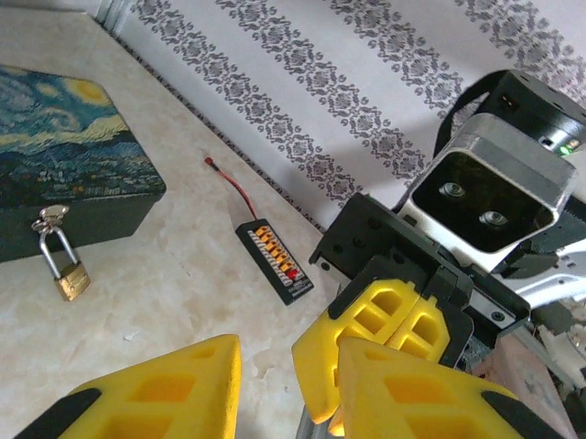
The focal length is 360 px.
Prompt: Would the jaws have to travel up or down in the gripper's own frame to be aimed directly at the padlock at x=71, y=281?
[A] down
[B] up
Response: A

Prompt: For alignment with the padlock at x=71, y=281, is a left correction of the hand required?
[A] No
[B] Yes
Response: B

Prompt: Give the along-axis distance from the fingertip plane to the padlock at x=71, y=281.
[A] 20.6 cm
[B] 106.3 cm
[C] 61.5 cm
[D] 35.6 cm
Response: A

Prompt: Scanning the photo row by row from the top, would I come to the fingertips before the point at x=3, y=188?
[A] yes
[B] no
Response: B

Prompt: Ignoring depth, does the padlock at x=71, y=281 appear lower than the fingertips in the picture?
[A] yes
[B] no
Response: B

